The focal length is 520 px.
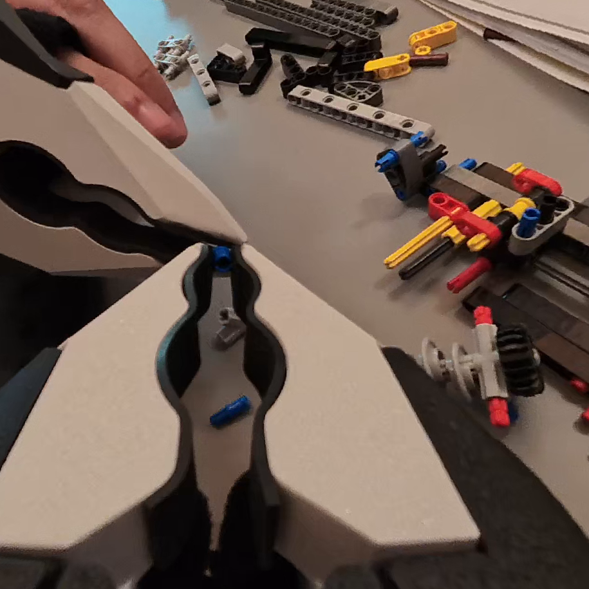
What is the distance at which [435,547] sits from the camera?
6.6 cm

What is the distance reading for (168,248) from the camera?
0.153 metres

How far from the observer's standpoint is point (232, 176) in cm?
27.0

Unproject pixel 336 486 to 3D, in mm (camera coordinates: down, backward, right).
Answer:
(26, -72, 5)

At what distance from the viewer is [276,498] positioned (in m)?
0.069

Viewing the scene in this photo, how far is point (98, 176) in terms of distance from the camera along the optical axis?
14.2cm

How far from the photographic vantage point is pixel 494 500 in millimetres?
72

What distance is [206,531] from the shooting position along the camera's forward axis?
16.7 centimetres

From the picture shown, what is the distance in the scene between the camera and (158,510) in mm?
66

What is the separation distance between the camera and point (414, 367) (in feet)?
0.311
